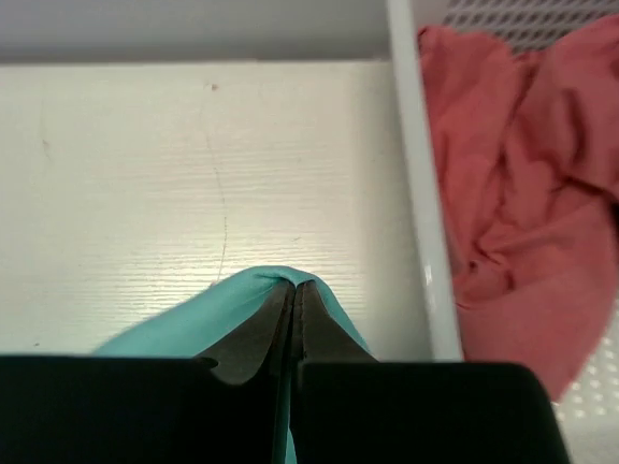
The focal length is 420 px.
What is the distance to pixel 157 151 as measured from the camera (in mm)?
319

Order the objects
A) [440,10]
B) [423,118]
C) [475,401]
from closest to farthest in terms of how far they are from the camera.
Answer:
[475,401] < [423,118] < [440,10]

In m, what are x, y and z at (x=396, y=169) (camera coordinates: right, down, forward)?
(0.067, -0.049, 0.327)

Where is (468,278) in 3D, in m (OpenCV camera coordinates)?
(0.085, 0.025, 0.223)

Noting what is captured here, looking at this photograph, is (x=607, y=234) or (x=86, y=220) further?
(x=86, y=220)

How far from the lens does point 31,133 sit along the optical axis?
1.036 feet

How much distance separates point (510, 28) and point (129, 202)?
29.9 cm

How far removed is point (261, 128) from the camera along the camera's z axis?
0.328 m

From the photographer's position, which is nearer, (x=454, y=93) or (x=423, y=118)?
(x=423, y=118)

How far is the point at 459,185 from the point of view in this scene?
0.957ft

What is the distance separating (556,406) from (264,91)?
0.319 m

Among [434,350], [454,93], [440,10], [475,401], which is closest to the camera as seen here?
[475,401]

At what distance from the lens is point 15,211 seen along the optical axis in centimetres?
30.2

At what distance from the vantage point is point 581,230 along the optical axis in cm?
27.4

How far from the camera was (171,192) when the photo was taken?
0.312 m

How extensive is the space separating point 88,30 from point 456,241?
29.7cm

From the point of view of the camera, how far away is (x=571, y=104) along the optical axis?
265mm

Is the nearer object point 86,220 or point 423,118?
point 423,118

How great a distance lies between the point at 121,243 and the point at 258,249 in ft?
0.320

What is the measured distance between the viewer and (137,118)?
32.3cm

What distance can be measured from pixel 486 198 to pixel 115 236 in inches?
10.44

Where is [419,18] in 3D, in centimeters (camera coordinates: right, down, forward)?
(7.0, -13.6, 26.8)

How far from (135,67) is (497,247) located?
303mm
